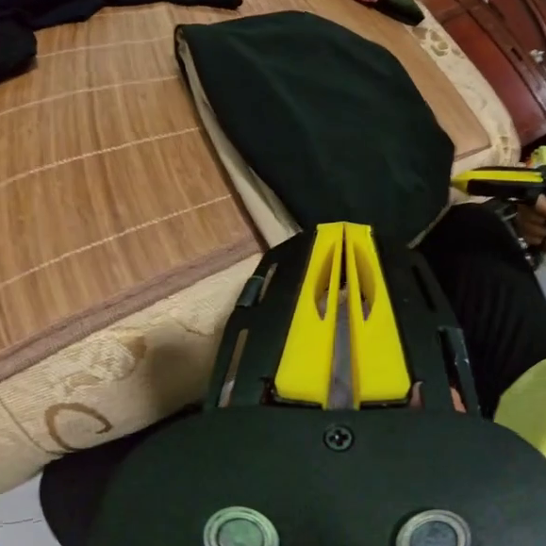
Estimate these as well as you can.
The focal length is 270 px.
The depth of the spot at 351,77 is 23.3 centimeters.
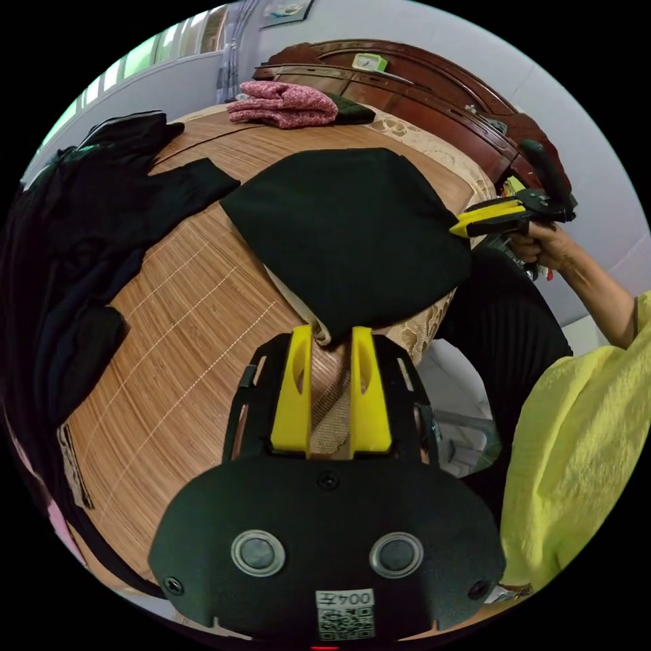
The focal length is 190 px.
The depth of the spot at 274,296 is 21.2 centimeters.
